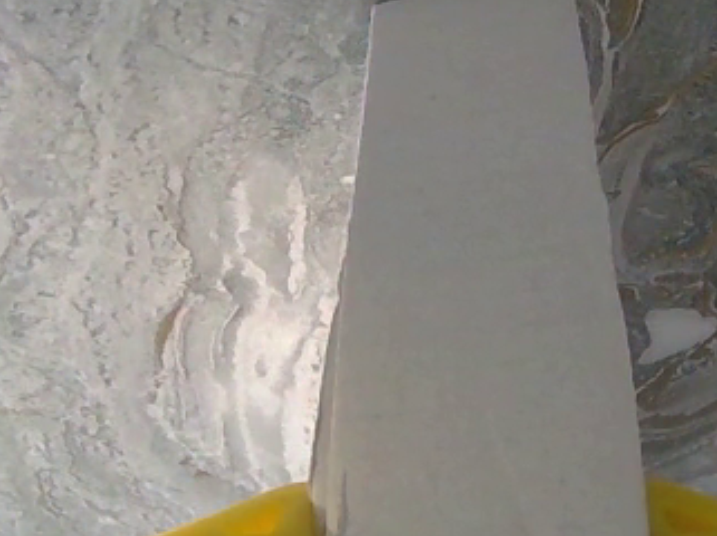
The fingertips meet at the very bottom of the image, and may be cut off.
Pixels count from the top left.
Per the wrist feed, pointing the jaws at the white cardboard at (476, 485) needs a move up.
